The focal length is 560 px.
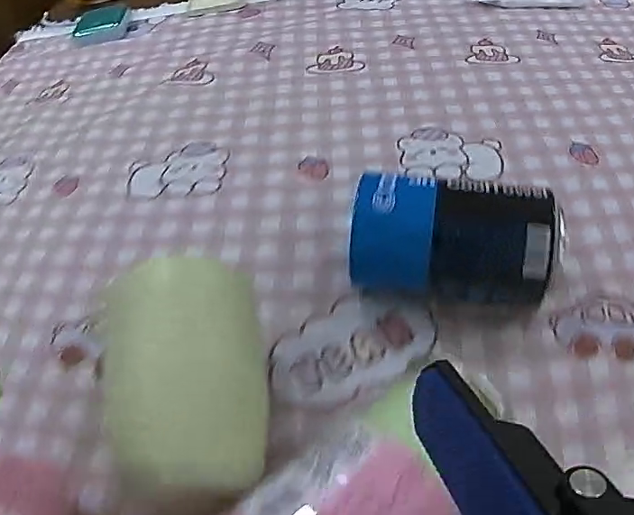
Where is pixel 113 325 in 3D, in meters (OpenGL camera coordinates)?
(-0.093, -0.032, -0.245)

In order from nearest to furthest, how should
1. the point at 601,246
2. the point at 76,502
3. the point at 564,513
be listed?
1. the point at 564,513
2. the point at 76,502
3. the point at 601,246

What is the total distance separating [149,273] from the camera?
24.5cm

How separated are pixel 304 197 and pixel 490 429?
0.304 meters

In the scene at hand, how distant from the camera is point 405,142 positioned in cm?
41.6

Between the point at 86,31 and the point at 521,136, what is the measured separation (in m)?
0.502

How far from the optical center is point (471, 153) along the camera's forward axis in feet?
1.320

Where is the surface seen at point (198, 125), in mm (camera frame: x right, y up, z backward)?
(-99, 112, -456)

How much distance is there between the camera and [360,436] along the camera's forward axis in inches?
8.01

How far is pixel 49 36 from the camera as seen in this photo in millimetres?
643

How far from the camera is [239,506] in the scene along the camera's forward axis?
196mm

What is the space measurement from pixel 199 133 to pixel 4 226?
0.591 ft

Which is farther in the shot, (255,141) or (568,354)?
(255,141)

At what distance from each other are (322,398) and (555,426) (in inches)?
4.89

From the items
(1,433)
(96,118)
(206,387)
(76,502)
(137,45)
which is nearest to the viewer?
(206,387)

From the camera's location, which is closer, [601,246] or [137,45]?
[601,246]

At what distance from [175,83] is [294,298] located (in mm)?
288

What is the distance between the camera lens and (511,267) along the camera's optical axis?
0.268 metres

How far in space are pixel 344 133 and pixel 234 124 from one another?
9.4cm

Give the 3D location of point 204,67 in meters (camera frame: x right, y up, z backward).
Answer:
(-0.108, 0.189, -0.522)

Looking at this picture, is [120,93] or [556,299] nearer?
[556,299]

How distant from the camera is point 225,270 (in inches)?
10.14

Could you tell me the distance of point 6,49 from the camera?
65.7cm
